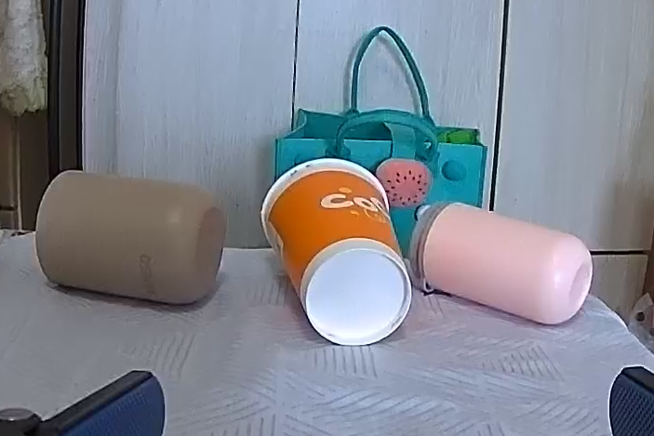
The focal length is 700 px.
To pan the camera from the pink cup @ (x=471, y=253) toward the orange paper cup @ (x=327, y=215), which way should it turn, left or right?
Answer: left
In a left-right flipped copy of this picture, which side would the orange paper cup @ (x=327, y=215) be on relative to the pink cup @ (x=471, y=253), right or left?
Answer: right
